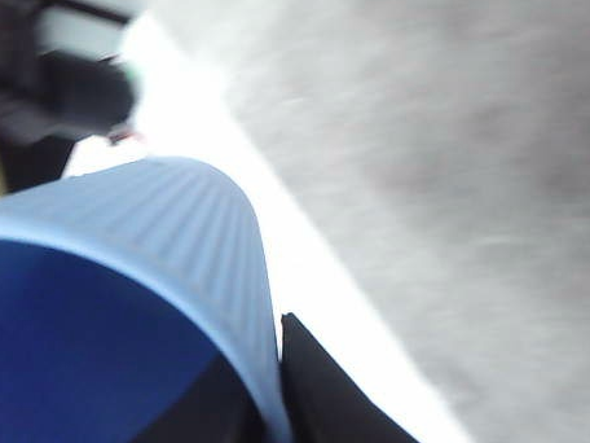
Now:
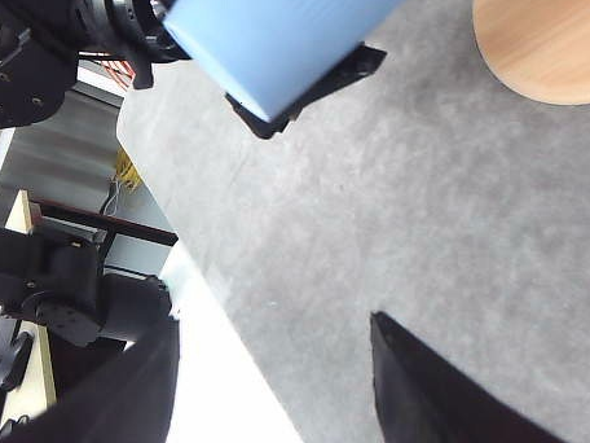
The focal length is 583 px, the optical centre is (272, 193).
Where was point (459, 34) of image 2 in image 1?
out of view
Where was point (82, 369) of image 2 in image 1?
[33, 161]
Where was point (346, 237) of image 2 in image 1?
[420, 11]
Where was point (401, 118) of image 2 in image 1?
out of view
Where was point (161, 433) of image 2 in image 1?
on the gripper
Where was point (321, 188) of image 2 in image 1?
out of view
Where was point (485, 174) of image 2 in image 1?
out of view
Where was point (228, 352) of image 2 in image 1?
[229, 160]
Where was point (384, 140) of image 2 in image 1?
out of view
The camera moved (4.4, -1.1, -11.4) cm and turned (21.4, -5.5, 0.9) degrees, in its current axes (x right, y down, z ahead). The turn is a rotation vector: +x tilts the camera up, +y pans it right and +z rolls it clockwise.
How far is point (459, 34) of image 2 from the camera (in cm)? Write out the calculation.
In image 1: out of view, so can't triangulate
Depth by eye ≈ 34.8 cm
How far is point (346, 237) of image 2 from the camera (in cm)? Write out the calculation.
In image 1: (420, 11)
Lens distortion: small
With the camera's turn undone = (420, 11) rotated by (-21.4, 5.5, -0.9) degrees = (473, 230)
Parallax in x = 473 − 346 = 127 px
Pixels from centre = 473 − 272 = 201 px
Depth = (focal length × move right − pixels from centre × move ahead) / parallax = (583 × 4.4 − 201 × (-11.4)) / 127 = (2565.2 − (-2291.4)) / 127 = 4856.6 / 127 = 38.2 cm
